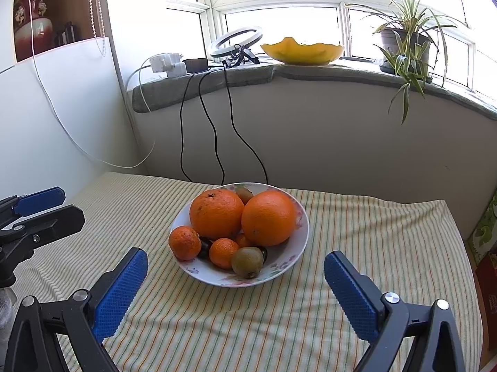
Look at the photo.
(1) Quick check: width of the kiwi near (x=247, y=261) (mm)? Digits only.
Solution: 32
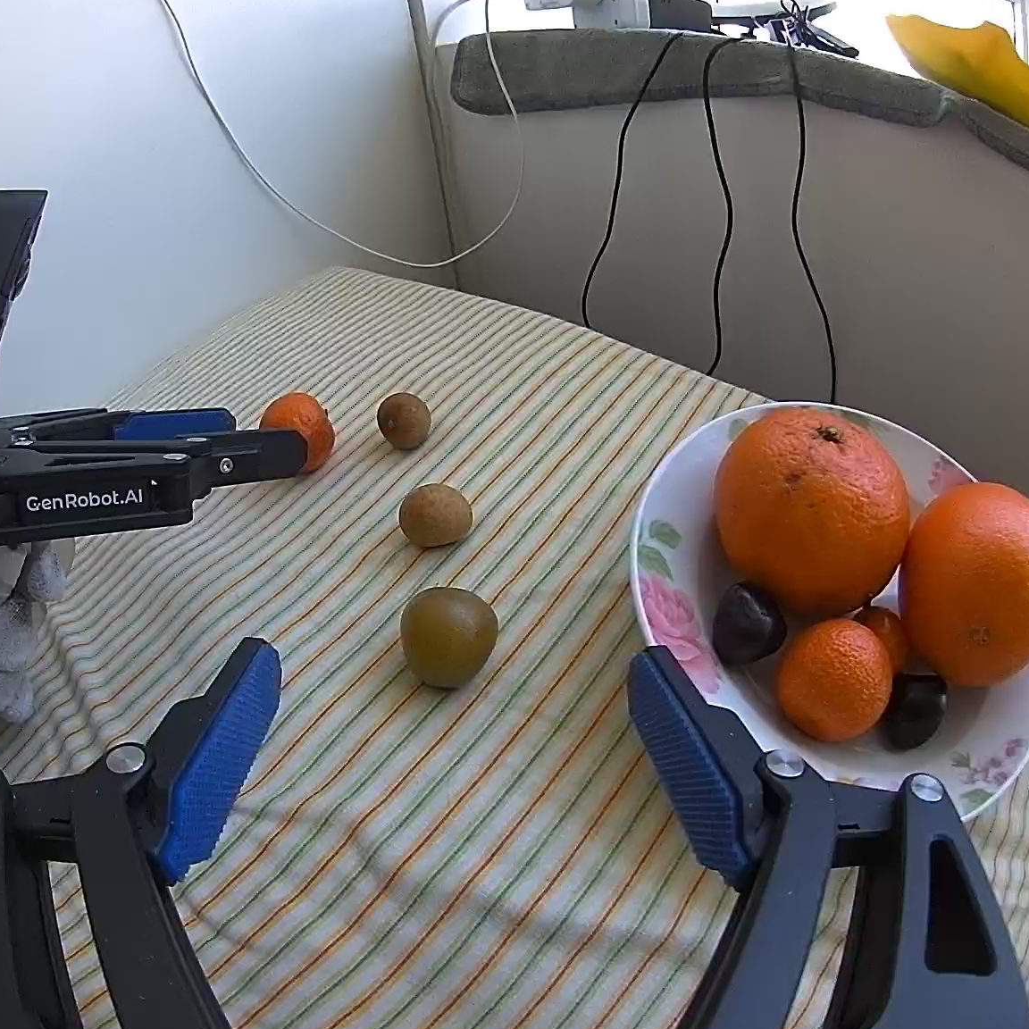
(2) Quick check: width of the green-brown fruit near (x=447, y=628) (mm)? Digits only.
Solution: 30
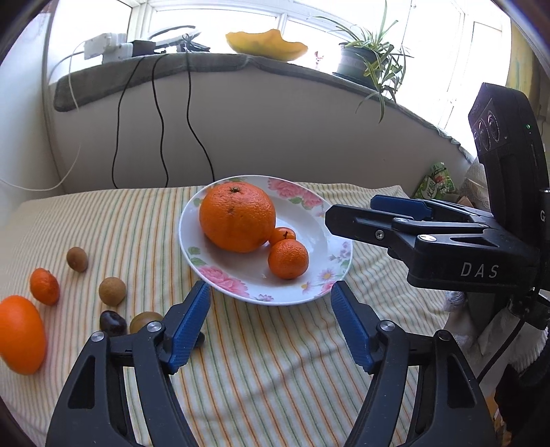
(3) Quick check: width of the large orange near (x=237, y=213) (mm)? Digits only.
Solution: 70
